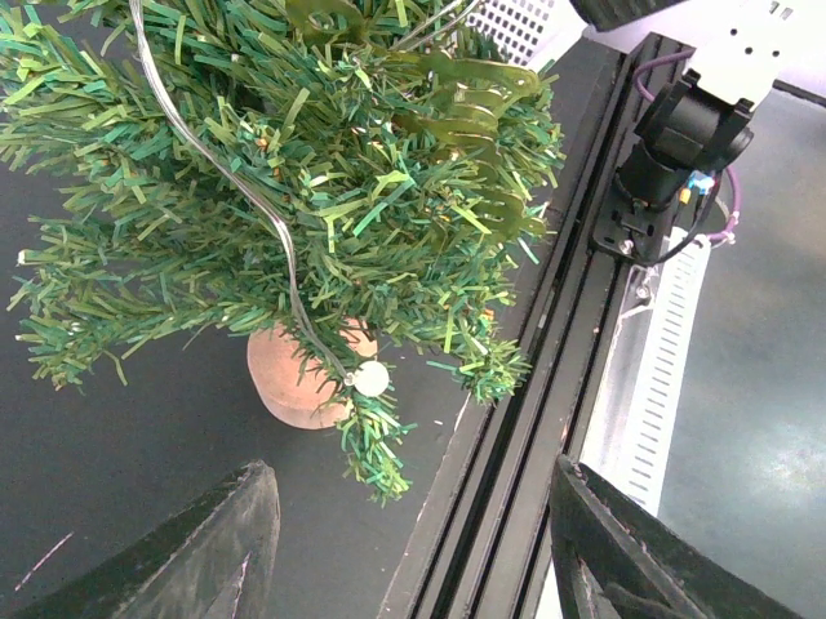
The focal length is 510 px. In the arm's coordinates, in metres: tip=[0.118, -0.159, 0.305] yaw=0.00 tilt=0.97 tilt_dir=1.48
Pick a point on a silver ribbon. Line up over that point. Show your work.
Silver ribbon: pixel (171, 112)
Where the gripper would land: (360, 567)
Gap right in the image ≈ -0.066 m
Gap up in the image ≈ 0.092 m
Image right, in the arm's axes = (cos(yaw), sin(yaw)) = (cos(0.00), sin(0.00)) = (1.000, 0.000)
Image up, in the arm's axes = (-sin(yaw), cos(yaw)) = (0.000, 1.000)
Move = gap right · image right + gap up · image up = -0.066 · (1.000, 0.000) + 0.092 · (0.000, 1.000) = (-0.066, 0.092) m
Goal = tip + move = (0.118, -0.159) + (-0.066, 0.092) = (0.052, -0.067) m
Length of the move = √((-0.066)² + 0.092²) = 0.113 m
Lined up before the move (within 0.02 m)? 0.113 ≥ 0.02, so no
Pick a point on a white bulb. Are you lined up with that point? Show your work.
White bulb: pixel (371, 379)
Where the gripper would land: (360, 567)
Gap right in the image ≈ -0.006 m (measured parallel to the ground, though from here the point appears right of the landing spot)
Gap up in the image ≈ 0.065 m
Image right, in the arm's axes = (cos(yaw), sin(yaw)) = (cos(0.00), sin(0.00)) = (1.000, 0.000)
Image up, in the arm's axes = (-sin(yaw), cos(yaw)) = (0.000, 1.000)
Move = gap right · image right + gap up · image up = -0.006 · (1.000, 0.000) + 0.065 · (0.000, 1.000) = (-0.006, 0.065) m
Goal = tip + move = (0.118, -0.159) + (-0.006, 0.065) = (0.112, -0.094) m
Length of the move = √((-0.006)² + 0.065²) = 0.065 m
Lined up (within 0.02 m)? 0.065 ≥ 0.02, so no
